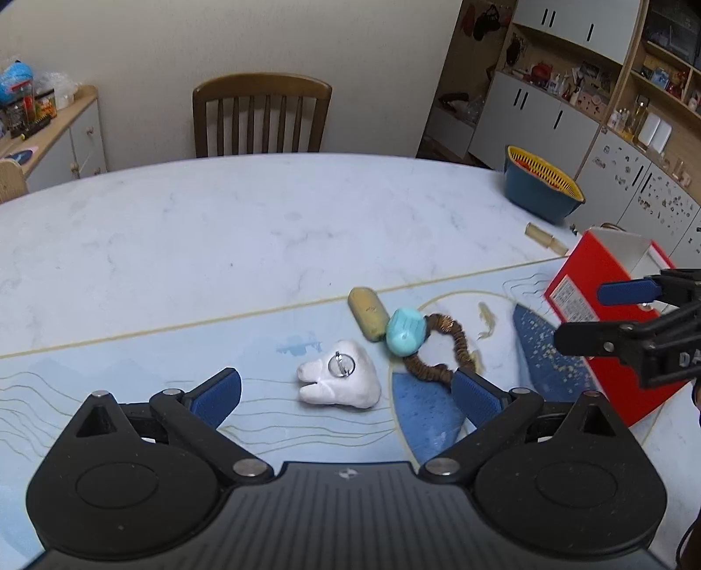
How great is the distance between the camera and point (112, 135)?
78.9cm

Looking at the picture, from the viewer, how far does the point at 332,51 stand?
0.915 meters

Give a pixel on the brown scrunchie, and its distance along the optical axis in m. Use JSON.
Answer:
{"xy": [443, 350], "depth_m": 0.280}

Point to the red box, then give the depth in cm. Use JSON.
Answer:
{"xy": [587, 302], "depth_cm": 30.2}

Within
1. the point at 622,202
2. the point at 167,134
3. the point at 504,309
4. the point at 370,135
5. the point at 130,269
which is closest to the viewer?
the point at 130,269

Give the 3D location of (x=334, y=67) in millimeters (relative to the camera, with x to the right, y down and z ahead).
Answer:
(-47, -796, 966)

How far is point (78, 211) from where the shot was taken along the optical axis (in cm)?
31.3

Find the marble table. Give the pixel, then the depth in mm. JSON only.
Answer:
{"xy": [262, 219], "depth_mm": 360}

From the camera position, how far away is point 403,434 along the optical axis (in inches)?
8.67

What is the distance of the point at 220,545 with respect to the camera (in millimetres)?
37

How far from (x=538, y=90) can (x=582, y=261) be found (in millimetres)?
2277

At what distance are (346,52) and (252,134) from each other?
44.9 cm

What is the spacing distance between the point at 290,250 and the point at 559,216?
19.70 inches

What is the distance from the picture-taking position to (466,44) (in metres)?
2.256

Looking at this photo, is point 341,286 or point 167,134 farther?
point 167,134

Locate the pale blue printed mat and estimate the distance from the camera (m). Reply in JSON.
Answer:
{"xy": [131, 368], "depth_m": 0.208}

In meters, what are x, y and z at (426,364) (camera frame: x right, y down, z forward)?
(0.064, 0.058, 0.256)

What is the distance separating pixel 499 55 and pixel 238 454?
3.043m

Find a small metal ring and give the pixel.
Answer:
(341, 365)

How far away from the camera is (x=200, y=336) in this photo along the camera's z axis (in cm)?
24.3

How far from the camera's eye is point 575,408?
7.3cm
